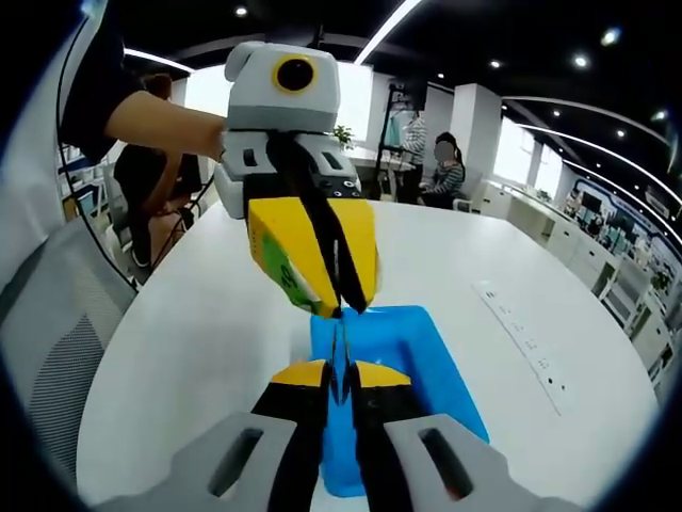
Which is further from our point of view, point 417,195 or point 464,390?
point 417,195

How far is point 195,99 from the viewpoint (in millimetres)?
2863

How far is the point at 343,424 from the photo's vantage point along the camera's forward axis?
0.517ft

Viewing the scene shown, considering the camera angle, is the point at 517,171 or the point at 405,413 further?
the point at 517,171

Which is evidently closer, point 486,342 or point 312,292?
point 312,292

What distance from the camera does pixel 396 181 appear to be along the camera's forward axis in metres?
2.180

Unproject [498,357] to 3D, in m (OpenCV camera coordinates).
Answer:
(0.207, 0.129, 0.225)

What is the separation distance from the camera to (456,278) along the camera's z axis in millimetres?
376

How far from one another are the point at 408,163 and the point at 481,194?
1.664 meters

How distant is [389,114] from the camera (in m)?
1.563

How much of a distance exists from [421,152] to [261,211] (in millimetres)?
2001

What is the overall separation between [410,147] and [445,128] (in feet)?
10.165

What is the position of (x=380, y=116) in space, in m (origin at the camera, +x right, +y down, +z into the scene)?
(0.748, -2.751, 3.640)

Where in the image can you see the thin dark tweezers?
(341,347)

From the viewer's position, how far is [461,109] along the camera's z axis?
3002 millimetres

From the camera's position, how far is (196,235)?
40.8 cm

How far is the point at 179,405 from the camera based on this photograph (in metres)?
0.136

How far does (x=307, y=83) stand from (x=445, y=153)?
218.2 cm
